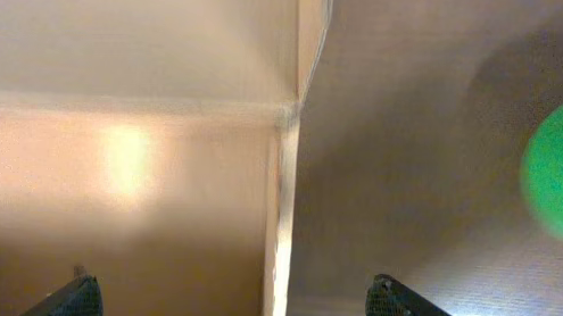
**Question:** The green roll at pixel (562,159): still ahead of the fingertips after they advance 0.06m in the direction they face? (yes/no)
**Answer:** Yes

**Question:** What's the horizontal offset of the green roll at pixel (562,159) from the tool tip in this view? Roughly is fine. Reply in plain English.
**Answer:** The lateral move that lines the hand up with the green roll at pixel (562,159) is 0.17m to the right.

